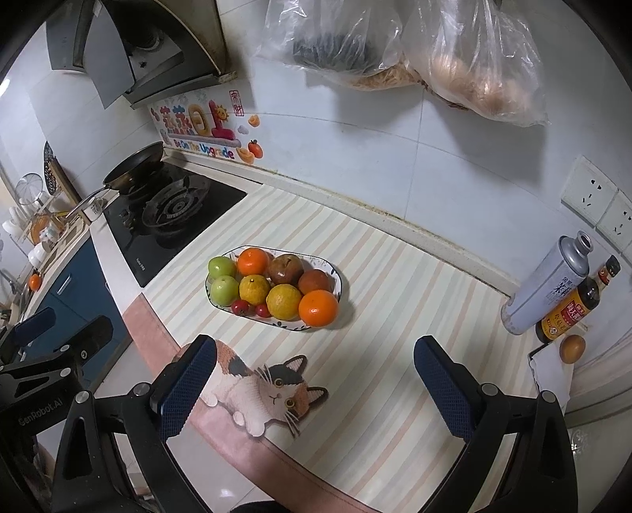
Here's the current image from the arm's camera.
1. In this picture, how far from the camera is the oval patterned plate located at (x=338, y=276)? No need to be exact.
Roughly 45 centimeters from the viewpoint.
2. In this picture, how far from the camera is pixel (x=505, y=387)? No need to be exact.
Roughly 30 centimeters from the viewpoint.
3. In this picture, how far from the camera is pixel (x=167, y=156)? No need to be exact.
Roughly 102 centimeters from the viewpoint.
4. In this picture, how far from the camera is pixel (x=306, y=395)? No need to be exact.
Roughly 35 centimeters from the viewpoint.
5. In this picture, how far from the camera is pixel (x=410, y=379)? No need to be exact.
Roughly 35 centimeters from the viewpoint.
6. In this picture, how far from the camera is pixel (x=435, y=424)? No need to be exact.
Roughly 30 centimeters from the viewpoint.
